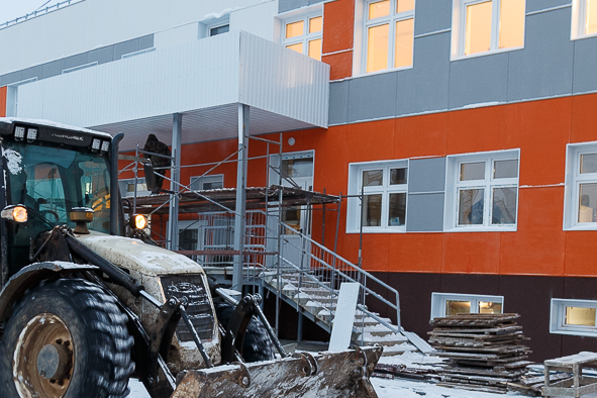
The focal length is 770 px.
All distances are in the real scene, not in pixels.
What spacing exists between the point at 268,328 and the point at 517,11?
10.1m

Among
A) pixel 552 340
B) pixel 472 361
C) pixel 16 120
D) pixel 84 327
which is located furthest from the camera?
pixel 552 340

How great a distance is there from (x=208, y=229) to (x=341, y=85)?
450 cm

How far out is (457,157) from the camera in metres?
15.0

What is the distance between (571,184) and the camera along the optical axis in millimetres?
13519

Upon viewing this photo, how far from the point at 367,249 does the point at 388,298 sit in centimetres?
113

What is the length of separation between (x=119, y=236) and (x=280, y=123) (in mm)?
10130

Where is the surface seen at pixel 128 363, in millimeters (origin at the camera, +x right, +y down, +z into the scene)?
(-1196, 1156, 5314)

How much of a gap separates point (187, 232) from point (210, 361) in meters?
13.6

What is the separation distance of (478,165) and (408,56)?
284 cm

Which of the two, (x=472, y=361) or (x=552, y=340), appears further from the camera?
(x=552, y=340)

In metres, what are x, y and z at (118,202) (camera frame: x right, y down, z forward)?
(-1.74, 0.04, 7.45)

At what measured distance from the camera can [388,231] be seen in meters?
15.7

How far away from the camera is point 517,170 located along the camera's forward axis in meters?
14.2

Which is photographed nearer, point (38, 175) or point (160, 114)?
point (38, 175)

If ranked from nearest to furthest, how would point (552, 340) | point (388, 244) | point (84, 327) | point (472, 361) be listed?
point (84, 327) → point (472, 361) → point (552, 340) → point (388, 244)

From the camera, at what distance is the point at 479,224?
14.6 metres

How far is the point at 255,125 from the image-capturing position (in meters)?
17.2

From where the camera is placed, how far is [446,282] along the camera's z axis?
1465 cm

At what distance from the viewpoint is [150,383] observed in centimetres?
581

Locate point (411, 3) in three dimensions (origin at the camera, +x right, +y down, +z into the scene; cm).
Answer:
(231, -396, 1621)

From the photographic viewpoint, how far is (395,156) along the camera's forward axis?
51.5 feet

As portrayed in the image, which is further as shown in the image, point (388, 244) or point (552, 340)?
point (388, 244)
